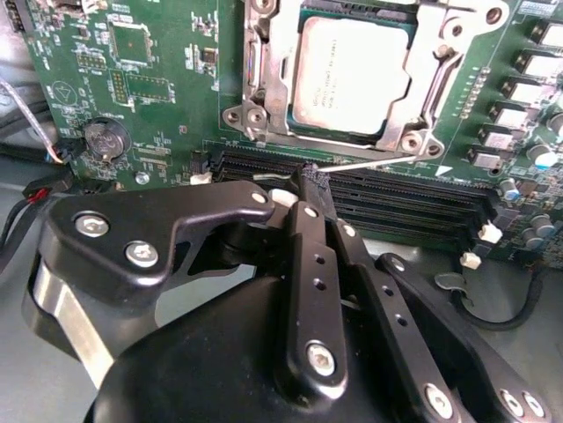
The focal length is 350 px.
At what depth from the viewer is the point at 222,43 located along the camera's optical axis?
14.3 cm

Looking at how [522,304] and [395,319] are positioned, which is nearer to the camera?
[395,319]

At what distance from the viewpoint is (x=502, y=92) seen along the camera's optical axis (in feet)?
0.454

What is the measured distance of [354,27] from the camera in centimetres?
12.4

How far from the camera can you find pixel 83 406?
12.6 cm

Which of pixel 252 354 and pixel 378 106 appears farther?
pixel 378 106

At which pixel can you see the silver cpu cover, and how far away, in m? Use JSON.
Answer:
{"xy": [268, 88], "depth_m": 0.145}

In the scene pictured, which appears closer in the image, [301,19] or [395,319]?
[395,319]

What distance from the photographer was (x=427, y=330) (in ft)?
0.327

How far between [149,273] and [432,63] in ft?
0.406

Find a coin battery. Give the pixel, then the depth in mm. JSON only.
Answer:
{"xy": [106, 137], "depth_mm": 176}

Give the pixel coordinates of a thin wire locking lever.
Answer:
[361,166]

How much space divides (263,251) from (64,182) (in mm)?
146

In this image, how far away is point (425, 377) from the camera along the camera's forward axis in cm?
6.9

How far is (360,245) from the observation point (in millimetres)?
123

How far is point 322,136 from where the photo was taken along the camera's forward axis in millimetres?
158

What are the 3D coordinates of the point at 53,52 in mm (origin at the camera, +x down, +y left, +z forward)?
(-71, 104, 157)

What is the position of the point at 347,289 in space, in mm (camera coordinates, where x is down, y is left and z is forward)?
(24, -20, 103)

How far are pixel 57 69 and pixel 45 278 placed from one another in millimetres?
133
